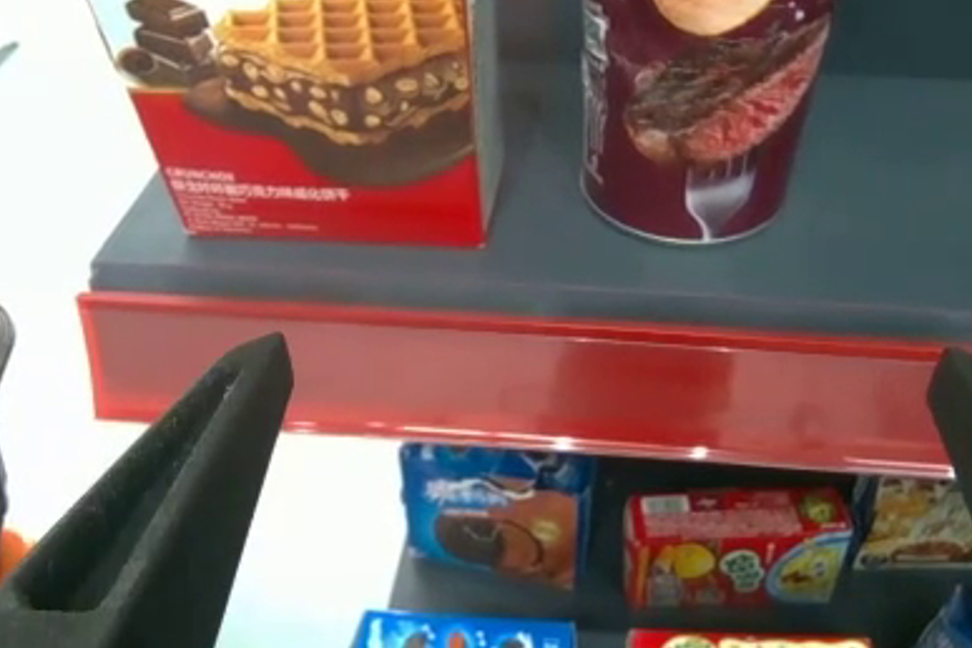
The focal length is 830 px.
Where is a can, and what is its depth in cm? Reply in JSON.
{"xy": [704, 21], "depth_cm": 19.6}
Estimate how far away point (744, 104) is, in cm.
21.1
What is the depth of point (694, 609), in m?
0.579
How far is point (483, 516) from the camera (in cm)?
57.4
